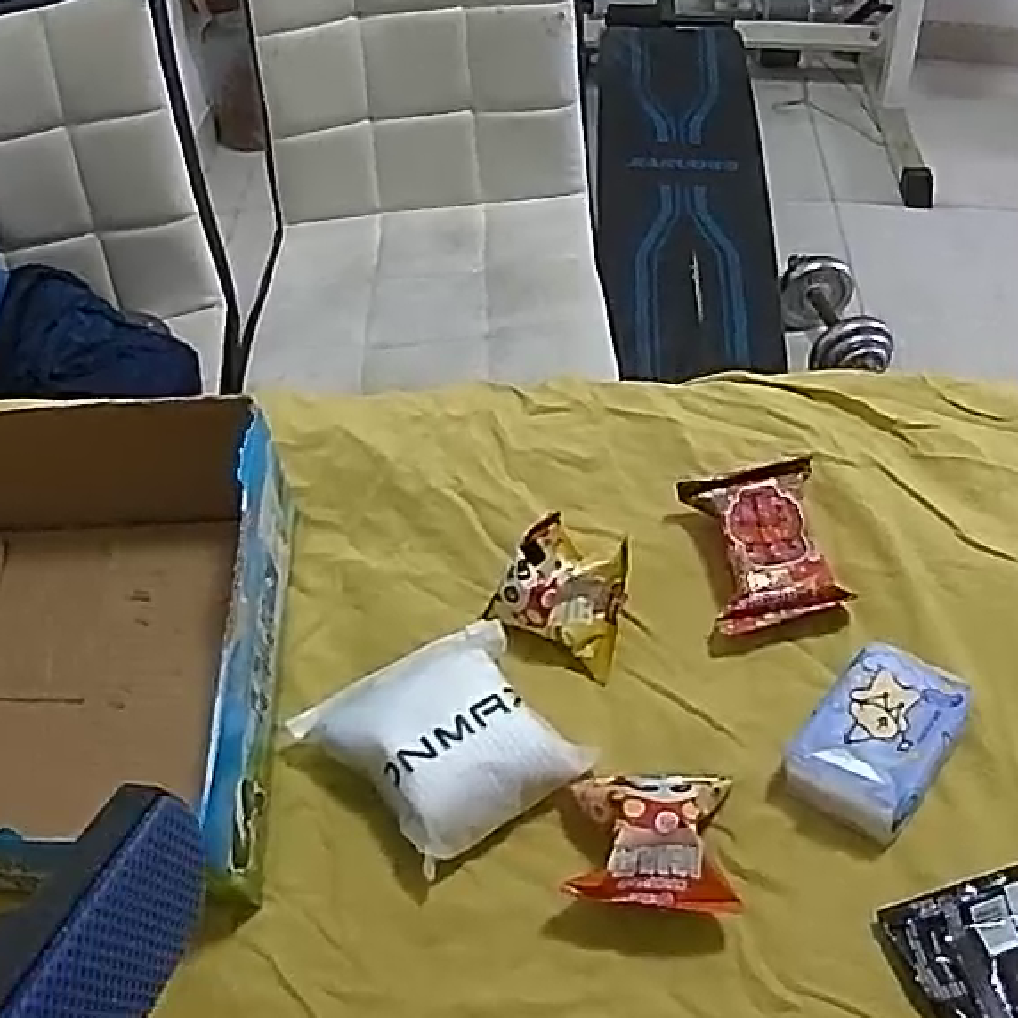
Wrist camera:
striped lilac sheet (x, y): Striped lilac sheet not found.
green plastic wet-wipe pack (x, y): Can't see any green plastic wet-wipe pack.
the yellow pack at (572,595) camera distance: 23.2 in.
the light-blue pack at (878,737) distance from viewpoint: 21.2 in.
